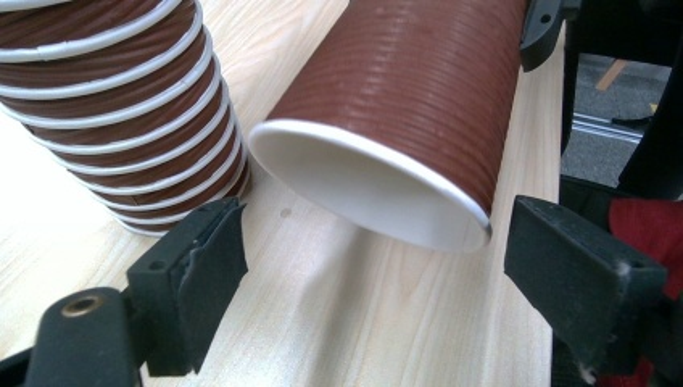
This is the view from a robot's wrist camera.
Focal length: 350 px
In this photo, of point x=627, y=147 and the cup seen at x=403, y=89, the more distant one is point x=627, y=147.
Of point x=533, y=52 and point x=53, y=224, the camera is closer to point x=533, y=52.
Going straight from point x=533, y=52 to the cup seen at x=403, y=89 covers 65 millimetres.
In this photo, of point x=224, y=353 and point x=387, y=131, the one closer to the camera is point x=387, y=131.
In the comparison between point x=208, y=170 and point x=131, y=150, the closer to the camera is point x=131, y=150.
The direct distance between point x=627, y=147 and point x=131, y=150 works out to 1384 millimetres.
